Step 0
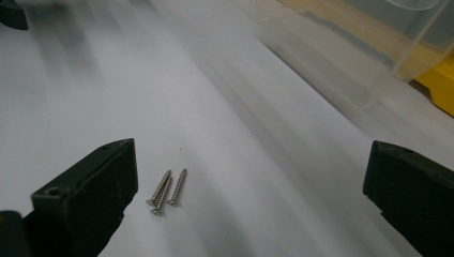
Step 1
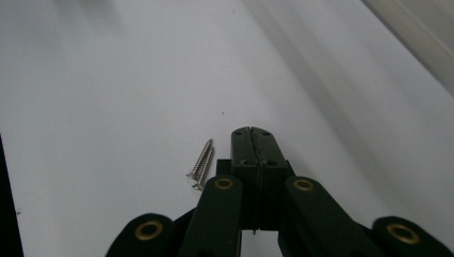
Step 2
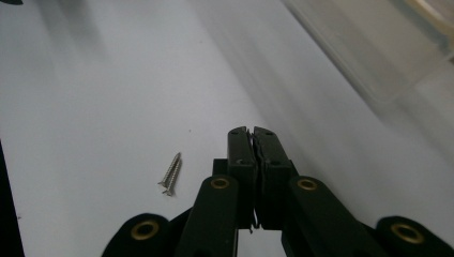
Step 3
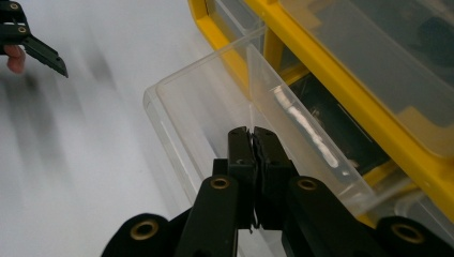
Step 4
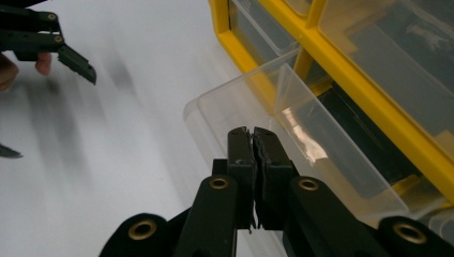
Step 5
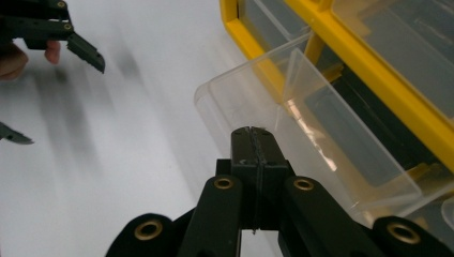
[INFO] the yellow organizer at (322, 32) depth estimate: 14.9 cm
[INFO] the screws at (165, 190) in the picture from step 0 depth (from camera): 14.6 cm
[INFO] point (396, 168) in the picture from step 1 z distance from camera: 11.8 cm
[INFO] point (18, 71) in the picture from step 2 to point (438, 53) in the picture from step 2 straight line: 32.7 cm
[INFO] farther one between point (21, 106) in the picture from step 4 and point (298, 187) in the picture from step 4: point (21, 106) in the picture from step 4
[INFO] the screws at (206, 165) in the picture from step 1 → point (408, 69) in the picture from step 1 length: 12.8 cm
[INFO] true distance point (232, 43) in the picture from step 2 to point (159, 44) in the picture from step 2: 6.1 cm
